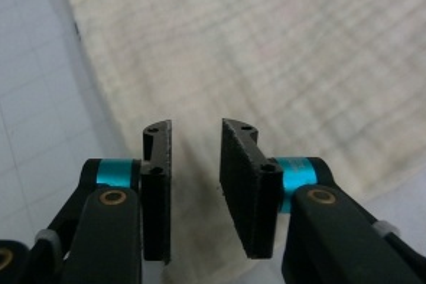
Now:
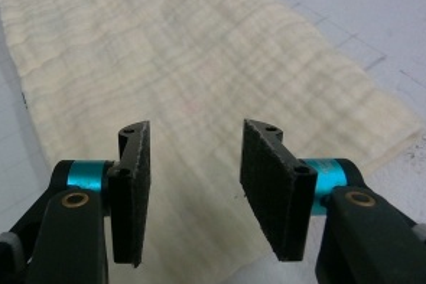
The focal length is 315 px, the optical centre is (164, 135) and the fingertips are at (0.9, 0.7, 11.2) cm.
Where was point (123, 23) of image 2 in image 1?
out of view
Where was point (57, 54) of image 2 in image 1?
out of view
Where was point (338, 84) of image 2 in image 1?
out of view
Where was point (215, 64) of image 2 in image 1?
[295, 5]
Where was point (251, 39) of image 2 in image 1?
out of view
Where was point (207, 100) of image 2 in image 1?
[283, 46]
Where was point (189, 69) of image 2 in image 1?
[264, 10]
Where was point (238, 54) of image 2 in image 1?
out of view
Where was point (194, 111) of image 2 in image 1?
[267, 57]
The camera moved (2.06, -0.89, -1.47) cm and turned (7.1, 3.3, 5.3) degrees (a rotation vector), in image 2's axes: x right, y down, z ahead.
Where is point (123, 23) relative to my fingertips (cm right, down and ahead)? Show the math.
In image 1: out of view, so can't triangulate
Depth by eye: about 20.1 cm
Right of the camera = (x - centre x) * depth / focal length = (123 - 164) * 20.1 / 315 = -2.6 cm
Down from the camera = (y - centre y) * depth / focal length = (23 - 135) * 20.1 / 315 = -7.1 cm
From the fingertips = (right, down, depth) - fingertips = (-2.6, -7.1, 20.1) - (0.9, 0.7, 11.2) = (-3.5, -7.8, 8.9) cm
Between the fingers? no
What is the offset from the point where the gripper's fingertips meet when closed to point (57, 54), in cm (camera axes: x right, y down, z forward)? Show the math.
In image 1: out of view, so can't triangulate
Depth by eye: about 19.5 cm
Right of the camera = (x - centre x) * depth / focal length = (57 - 164) * 19.5 / 315 = -6.6 cm
Down from the camera = (y - centre y) * depth / focal length = (54 - 135) * 19.5 / 315 = -5.0 cm
From the fingertips = (right, down, depth) - fingertips = (-6.6, -5.0, 19.5) - (0.9, 0.7, 11.2) = (-7.5, -5.7, 8.3) cm
Between the fingers? no
